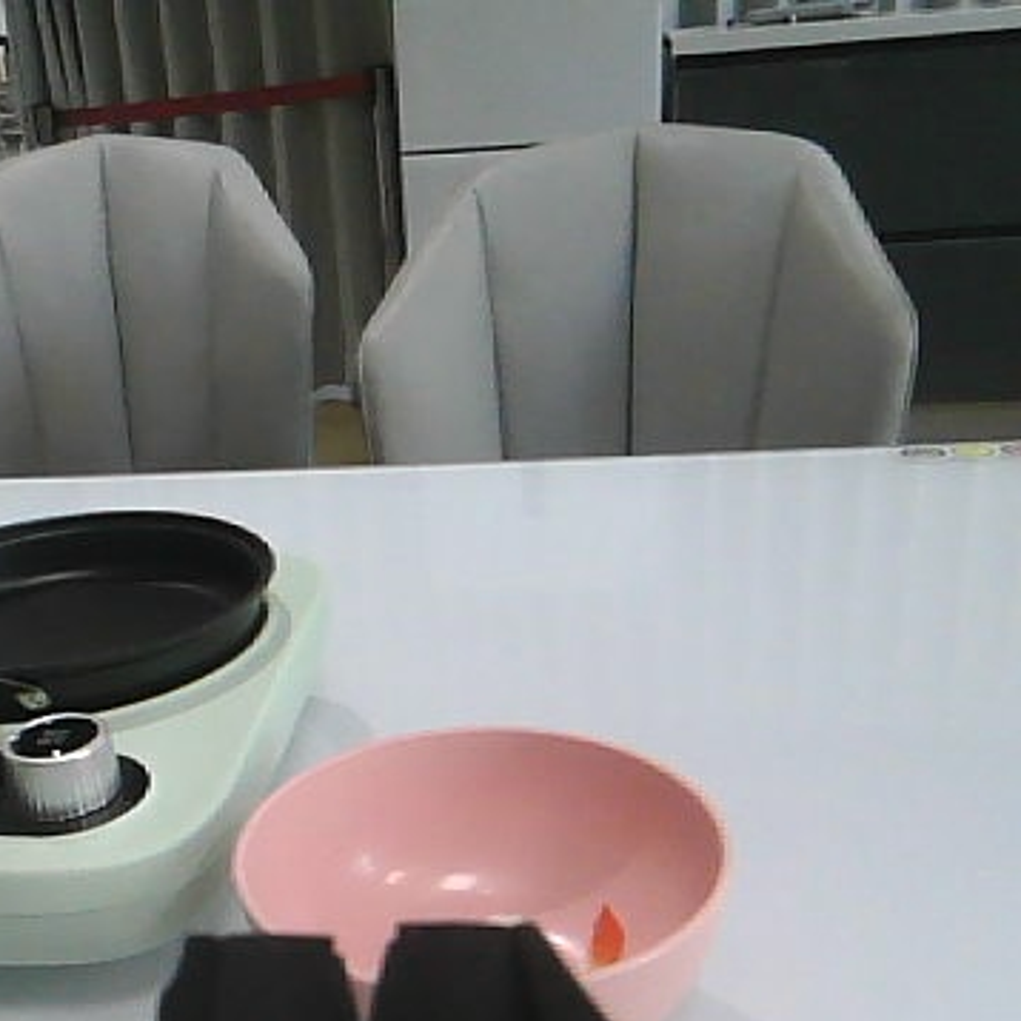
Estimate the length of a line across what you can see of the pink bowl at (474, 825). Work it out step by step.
Physical size ≈ 12.6 cm
Edges: (238, 847), (717, 898)
Apparent size = √((717 − 238)² + (898 − 847)²) = 482 px
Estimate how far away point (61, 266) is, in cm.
177.0
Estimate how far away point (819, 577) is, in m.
0.68
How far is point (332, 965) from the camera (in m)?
0.10
